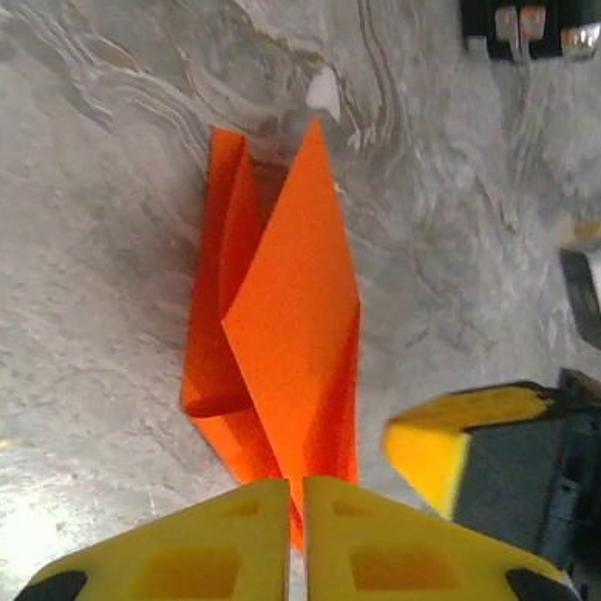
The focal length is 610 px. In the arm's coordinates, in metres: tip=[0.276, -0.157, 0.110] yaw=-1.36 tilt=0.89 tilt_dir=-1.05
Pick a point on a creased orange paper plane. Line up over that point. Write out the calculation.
Creased orange paper plane: at (269, 379)
Where the gripper would land: (6, 371)
Error right in the image ≈ 0.073 m
Error up in the image ≈ -0.018 m
Image right, in the arm's axes = (cos(yaw), sin(yaw)) = (cos(-1.36), sin(-1.36)) = (0.209, -0.978)
Image up, in the arm's axes = (-sin(yaw), cos(yaw)) = (0.978, 0.209)
Move = error right * image right + error up * image up = 0.073 * (0.209, -0.978) + (-0.018) * (0.978, 0.209) = (-0.002, -0.075) m
Target = tip + move = (0.276, -0.157) + (-0.002, -0.075) = (0.274, -0.232) m
Distance to move = sqrt((-0.002)^2 + (-0.075)^2) = 0.075 m
Lined up to begin with (within 0.02 m)? 0.075 >= 0.02, so no
